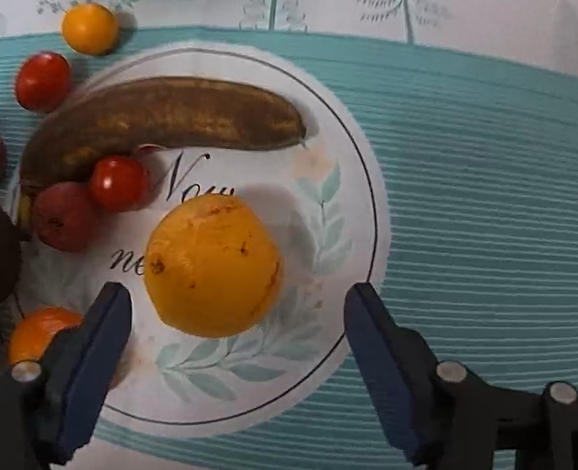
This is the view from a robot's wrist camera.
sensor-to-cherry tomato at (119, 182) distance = 17.2 cm.
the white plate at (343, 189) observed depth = 19.2 cm.
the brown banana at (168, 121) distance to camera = 16.9 cm.
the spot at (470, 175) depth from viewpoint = 19.2 cm.
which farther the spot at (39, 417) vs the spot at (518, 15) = The spot at (518, 15).
